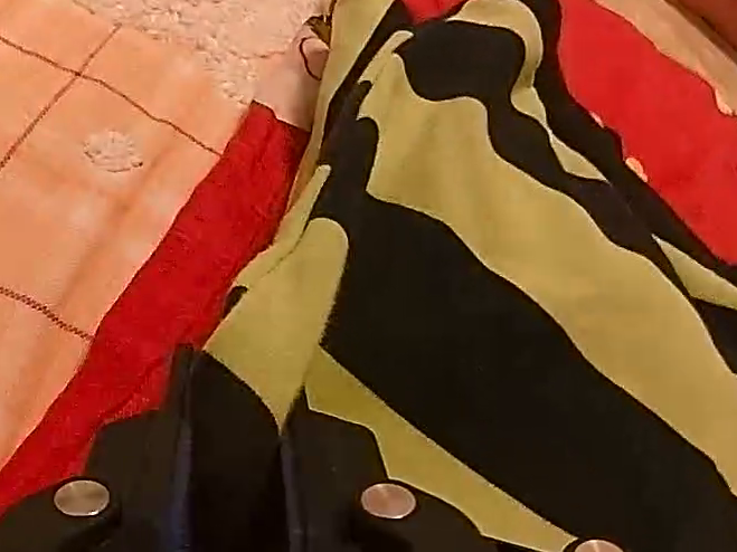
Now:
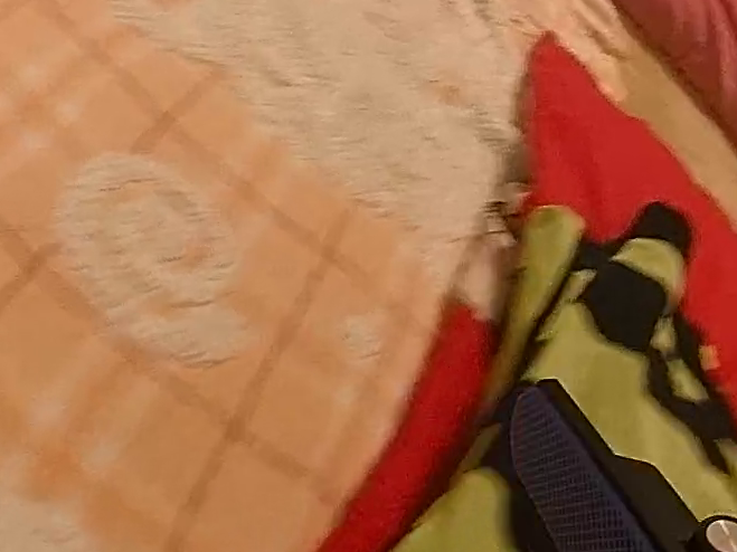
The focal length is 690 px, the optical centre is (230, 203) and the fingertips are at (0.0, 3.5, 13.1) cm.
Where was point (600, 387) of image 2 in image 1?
[433, 154]
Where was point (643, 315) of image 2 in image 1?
[487, 72]
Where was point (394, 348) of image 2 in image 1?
[163, 162]
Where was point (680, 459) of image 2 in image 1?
[579, 248]
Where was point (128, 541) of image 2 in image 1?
out of view
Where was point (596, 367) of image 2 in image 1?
[425, 131]
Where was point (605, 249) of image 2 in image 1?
[432, 19]
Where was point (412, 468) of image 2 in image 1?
[190, 293]
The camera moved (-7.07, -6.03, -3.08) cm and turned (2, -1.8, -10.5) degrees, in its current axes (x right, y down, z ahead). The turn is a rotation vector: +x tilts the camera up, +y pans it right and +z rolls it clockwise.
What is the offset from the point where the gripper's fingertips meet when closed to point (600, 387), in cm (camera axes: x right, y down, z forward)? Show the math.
Match in image 1: (433, 154)
Lens distortion: too large to triangulate
Estimated depth ≈ 20.3 cm
Right of the camera ≈ 12.5 cm
Down from the camera ≈ 6.2 cm
Offset = (right, down, depth) - fingertips = (12.5, 6.2, 20.3) - (0.0, 3.5, 13.1) = (12.5, 2.7, 7.2) cm
Between the fingers? no
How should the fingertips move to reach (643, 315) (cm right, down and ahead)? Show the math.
Match in image 1: (487, 72)
Lens distortion: too large to triangulate
Estimated depth ≈ 22.6 cm
Right of the camera ≈ 15.7 cm
Down from the camera ≈ 4.3 cm
Offset = (right, down, depth) - fingertips = (15.7, 4.3, 22.6) - (0.0, 3.5, 13.1) = (15.7, 0.8, 9.5) cm
Between the fingers? no
